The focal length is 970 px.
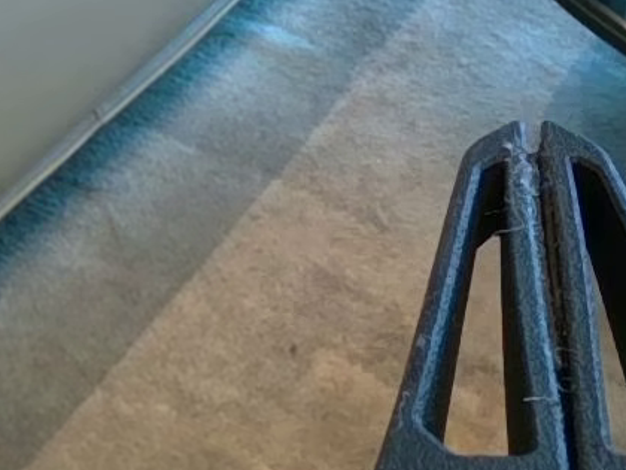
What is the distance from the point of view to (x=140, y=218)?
1125 millimetres

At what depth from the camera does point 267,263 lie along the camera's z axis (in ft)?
3.518

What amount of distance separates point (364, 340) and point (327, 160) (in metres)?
0.268

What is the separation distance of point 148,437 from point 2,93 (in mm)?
334

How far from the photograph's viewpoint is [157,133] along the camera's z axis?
1217 mm

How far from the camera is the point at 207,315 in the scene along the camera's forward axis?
1.028 metres

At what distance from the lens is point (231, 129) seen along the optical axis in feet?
4.002

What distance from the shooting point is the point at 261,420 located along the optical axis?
0.941 m

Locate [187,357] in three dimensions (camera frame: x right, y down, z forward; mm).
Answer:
(-120, 121, 994)

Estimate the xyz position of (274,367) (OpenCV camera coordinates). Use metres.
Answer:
(-0.034, 0.131, 0.980)

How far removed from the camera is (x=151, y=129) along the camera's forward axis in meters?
1.226

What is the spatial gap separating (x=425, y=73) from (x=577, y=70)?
20.1 centimetres

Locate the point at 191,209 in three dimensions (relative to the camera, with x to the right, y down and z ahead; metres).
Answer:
(-0.133, -0.028, 1.129)

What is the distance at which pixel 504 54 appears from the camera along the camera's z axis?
1284 mm

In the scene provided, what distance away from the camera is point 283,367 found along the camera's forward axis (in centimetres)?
98.0
